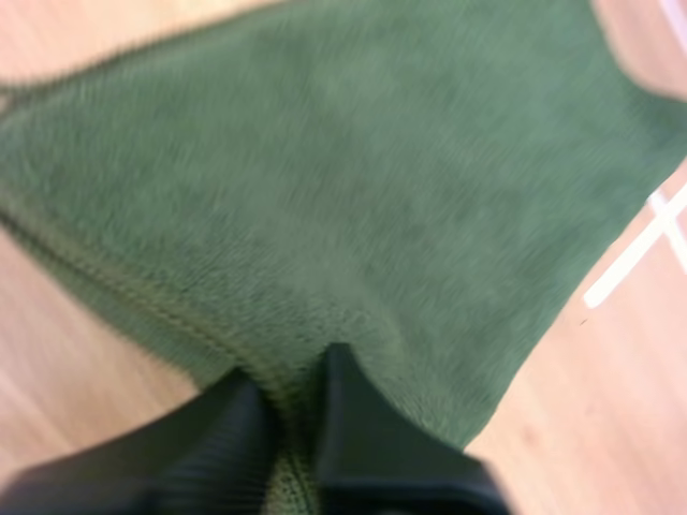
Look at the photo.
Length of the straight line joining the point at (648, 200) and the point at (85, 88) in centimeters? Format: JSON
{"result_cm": 33.7}
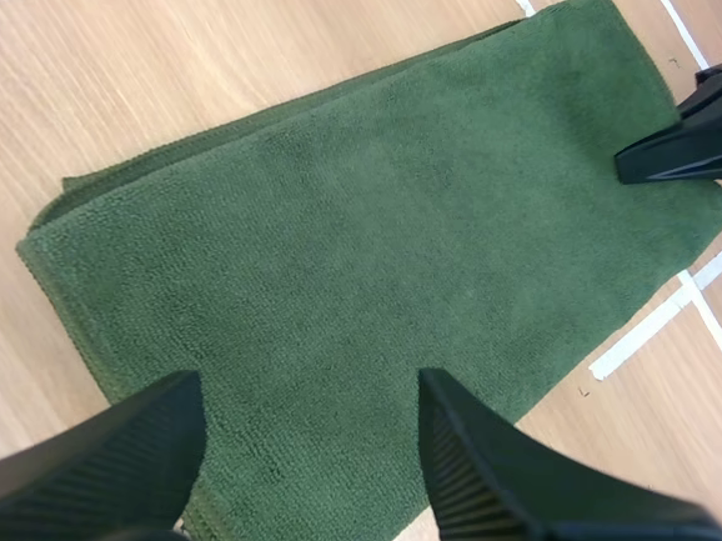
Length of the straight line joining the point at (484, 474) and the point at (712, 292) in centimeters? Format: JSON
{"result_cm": 36.1}
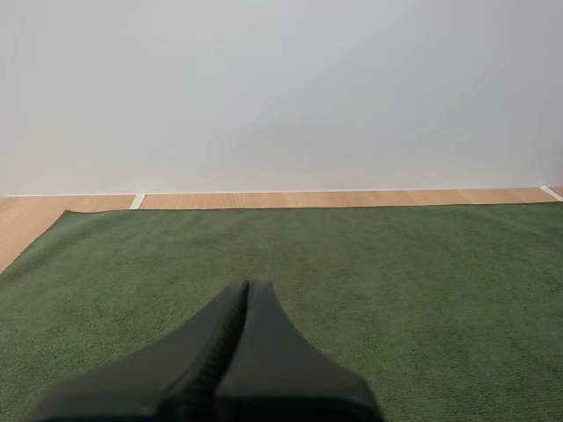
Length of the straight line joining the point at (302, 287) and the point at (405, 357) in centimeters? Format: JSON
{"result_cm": 10.6}
